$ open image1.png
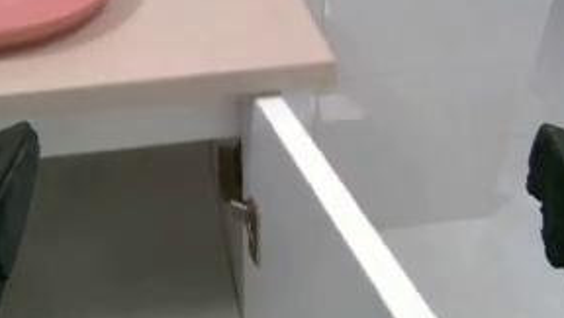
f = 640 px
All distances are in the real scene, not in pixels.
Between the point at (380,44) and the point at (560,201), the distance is 40.2 inches.
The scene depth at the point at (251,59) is 14.9 inches.
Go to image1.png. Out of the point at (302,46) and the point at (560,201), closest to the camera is the point at (560,201).
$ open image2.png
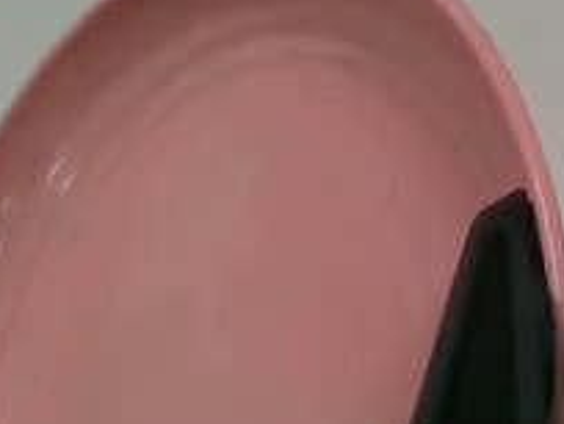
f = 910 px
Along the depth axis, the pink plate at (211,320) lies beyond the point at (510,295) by 2.9 inches.
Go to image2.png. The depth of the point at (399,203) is 5.7 inches.
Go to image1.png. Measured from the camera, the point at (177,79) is 14.4 inches away.
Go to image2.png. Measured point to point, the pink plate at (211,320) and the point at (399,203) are 1.8 inches apart.
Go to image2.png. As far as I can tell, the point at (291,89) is 6.5 inches from the camera.
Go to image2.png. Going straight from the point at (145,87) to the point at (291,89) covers 1.4 inches.
